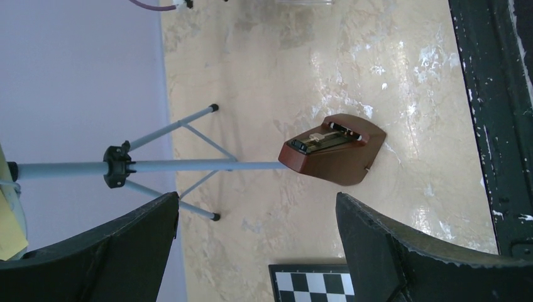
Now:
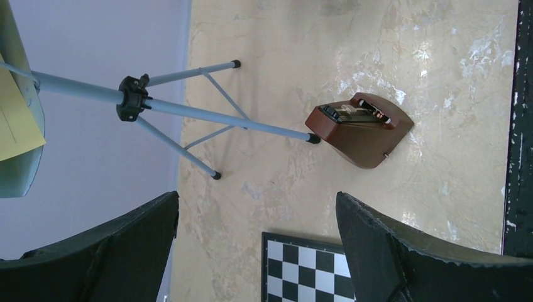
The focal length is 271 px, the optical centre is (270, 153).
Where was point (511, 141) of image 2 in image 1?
[477, 135]
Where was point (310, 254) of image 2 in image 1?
[318, 279]
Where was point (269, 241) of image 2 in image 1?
[277, 273]
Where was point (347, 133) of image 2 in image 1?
[318, 161]
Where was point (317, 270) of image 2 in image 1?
[327, 293]
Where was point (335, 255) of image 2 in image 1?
[342, 275]
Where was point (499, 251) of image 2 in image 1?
[494, 242]
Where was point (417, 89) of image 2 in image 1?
[381, 102]
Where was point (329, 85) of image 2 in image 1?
[302, 112]
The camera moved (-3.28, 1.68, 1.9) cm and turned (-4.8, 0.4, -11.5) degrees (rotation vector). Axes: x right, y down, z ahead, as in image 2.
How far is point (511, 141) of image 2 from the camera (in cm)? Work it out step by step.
Same point in image 1: (477, 135)
Lens distortion: small
Without the rotation = (477, 135) rotated by (4.8, -0.4, 11.5) degrees = (476, 154)
Parallax in x = 476 − 511 = -35 px
Pixels from centre = 476 − 270 = 206 px
Depth = (focal length × move right − pixels from centre × move ahead) / parallax = (271 × (-3.28) − 206 × 1.9) / (-35) = (-888.88 − 391.4) / (-35) = -1280.28 / (-35) = 36.6 cm
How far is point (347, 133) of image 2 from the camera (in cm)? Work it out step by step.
Same point in image 1: (318, 161)
Lens distortion: small
Without the rotation = (318, 161) rotated by (4.8, -0.4, 11.5) degrees = (316, 148)
Parallax in x = 316 − 347 = -31 px
Pixels from centre = 316 − 270 = 46 px
Depth = (focal length × move right − pixels from centre × move ahead) / parallax = (271 × (-3.28) − 46 × 1.9) / (-31) = (-888.88 − 87.4) / (-31) = -976.28 / (-31) = 31.5 cm
